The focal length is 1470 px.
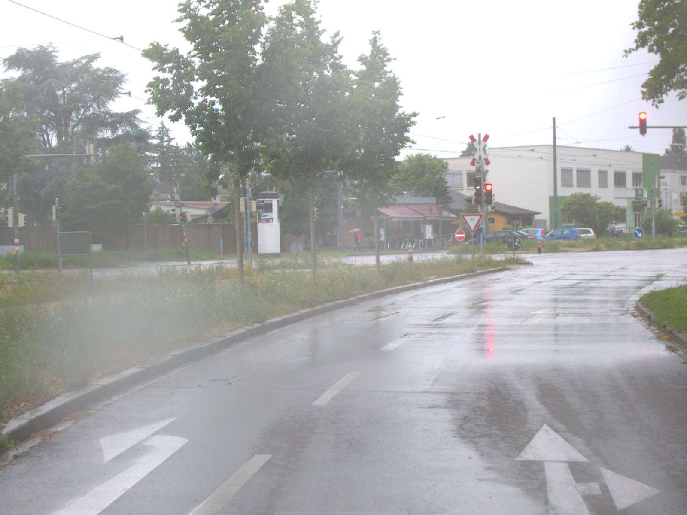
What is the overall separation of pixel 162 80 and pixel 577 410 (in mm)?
14759

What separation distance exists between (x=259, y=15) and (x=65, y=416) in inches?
561

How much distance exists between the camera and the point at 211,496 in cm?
872

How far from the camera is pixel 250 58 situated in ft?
84.6

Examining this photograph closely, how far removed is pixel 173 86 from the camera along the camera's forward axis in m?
26.6

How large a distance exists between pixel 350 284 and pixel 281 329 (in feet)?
37.4

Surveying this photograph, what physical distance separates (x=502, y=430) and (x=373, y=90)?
28685 mm

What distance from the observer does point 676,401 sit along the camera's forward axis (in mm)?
13690

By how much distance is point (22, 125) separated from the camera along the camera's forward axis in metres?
38.2

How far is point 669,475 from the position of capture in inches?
378

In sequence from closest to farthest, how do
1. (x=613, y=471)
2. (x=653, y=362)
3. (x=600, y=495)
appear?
(x=600, y=495), (x=613, y=471), (x=653, y=362)

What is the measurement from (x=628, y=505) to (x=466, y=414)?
415cm

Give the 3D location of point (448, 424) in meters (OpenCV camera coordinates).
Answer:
(0.86, 1.37, 12.14)

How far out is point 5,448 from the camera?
10.1 m

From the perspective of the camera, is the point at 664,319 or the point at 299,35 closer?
the point at 664,319

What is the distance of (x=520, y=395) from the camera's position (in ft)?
46.8

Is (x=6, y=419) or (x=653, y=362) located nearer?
(x=6, y=419)

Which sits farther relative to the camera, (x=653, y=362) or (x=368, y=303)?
(x=368, y=303)

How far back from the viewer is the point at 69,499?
8606mm

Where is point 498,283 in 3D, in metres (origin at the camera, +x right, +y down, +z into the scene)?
(5.60, 0.92, 53.27)

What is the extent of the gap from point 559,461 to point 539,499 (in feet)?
5.12

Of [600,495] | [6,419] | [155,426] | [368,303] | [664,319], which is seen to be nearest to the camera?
[600,495]

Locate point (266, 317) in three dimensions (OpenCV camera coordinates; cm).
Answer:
(-120, 94, 2294)
